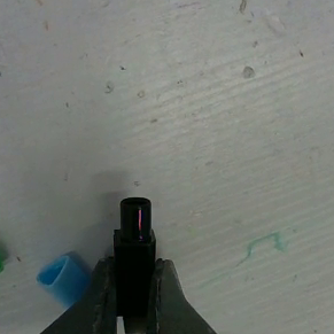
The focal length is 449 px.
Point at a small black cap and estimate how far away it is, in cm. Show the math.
Location: (134, 218)
Edges: (136, 197), (136, 241)
Size in the image = 241 - 197 = 44 px
Real size ≈ 1.3 cm
Distance from the camera = focal length · real size / size in the image = 449 · 1.3 / 44 = 13.3 cm
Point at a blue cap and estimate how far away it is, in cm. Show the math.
Location: (63, 277)
Edges: (51, 294), (83, 261)
Size in the image = √((83 - 51)² + (294 - 261)²) = 46 px
Real size ≈ 1.4 cm
Distance from the camera = focal length · real size / size in the image = 449 · 1.4 / 46 = 13.7 cm
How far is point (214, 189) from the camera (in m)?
0.148
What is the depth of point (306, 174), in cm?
15.4
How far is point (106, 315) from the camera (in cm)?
10.2
